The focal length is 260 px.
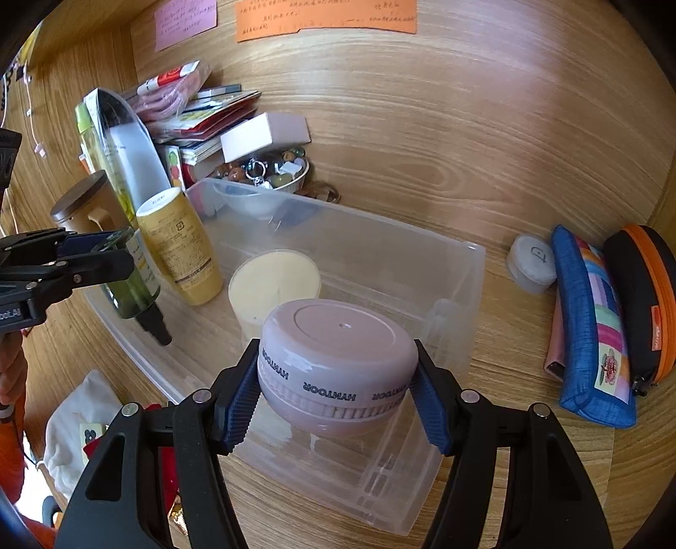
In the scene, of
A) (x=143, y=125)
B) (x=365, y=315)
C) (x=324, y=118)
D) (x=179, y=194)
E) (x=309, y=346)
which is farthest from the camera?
(x=324, y=118)

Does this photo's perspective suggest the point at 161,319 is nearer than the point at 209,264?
Yes

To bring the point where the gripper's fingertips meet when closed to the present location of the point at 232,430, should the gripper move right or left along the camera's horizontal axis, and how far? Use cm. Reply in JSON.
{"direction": "left", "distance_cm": 3.2}

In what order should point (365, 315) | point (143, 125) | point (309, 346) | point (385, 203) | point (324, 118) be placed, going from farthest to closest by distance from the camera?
point (385, 203) → point (324, 118) → point (143, 125) → point (365, 315) → point (309, 346)

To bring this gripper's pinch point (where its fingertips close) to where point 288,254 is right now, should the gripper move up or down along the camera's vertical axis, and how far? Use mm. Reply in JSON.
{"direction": "up", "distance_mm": 53}

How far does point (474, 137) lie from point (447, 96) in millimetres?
47

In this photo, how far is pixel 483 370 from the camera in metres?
0.172

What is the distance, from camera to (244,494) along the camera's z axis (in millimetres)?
119

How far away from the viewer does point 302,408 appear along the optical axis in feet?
0.245

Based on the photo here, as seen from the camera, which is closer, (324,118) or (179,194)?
(179,194)

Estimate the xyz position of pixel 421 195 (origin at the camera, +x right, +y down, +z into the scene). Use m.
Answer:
(0.098, -0.096, 0.270)

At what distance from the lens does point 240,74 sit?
0.769 feet

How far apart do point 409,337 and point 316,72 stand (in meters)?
0.273

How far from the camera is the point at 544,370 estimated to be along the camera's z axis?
16.3 centimetres

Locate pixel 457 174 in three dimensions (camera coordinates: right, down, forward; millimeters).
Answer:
(129, -112, 234)

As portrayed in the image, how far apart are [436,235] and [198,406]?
6.23 inches

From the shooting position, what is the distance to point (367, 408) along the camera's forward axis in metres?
0.075

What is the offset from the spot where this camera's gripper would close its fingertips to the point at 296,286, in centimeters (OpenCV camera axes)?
(-2.1, -3.4, 1.1)

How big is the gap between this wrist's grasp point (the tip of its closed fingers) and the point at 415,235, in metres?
0.092

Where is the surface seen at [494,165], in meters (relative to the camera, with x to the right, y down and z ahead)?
(0.162, -0.116, 0.207)

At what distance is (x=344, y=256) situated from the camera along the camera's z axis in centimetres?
21.2

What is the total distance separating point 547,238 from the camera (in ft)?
0.727

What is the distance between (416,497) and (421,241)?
14.7 cm

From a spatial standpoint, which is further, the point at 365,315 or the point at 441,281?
the point at 441,281

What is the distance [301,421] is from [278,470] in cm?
9.6

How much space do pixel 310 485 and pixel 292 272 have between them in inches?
5.29

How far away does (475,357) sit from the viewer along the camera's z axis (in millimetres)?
181
